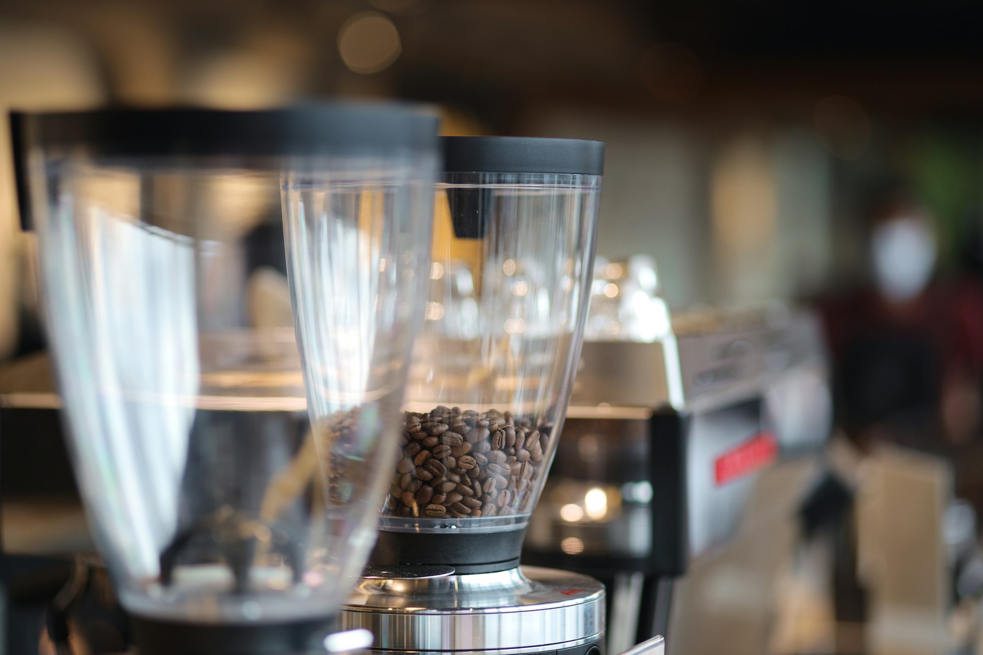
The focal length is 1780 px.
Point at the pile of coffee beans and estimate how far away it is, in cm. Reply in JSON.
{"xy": [467, 464], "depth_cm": 105.0}
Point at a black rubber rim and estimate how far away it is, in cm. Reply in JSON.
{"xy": [236, 129], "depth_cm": 81.3}
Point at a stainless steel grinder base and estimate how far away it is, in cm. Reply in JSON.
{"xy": [478, 611], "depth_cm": 101.9}
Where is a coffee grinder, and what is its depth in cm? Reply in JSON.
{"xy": [218, 381], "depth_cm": 87.7}
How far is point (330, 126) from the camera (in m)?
0.827
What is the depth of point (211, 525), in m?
0.844
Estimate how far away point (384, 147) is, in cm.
84.0
